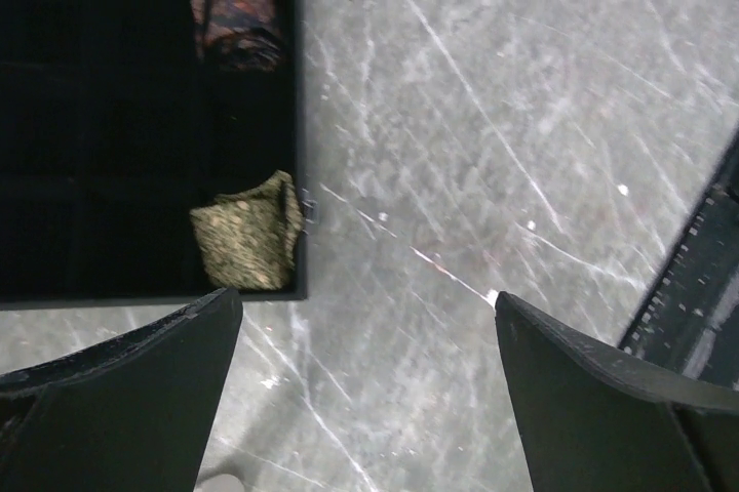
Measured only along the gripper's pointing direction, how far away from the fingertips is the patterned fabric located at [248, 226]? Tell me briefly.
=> Approx. 4.9 in.
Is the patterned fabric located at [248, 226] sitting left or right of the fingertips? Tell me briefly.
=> Left!
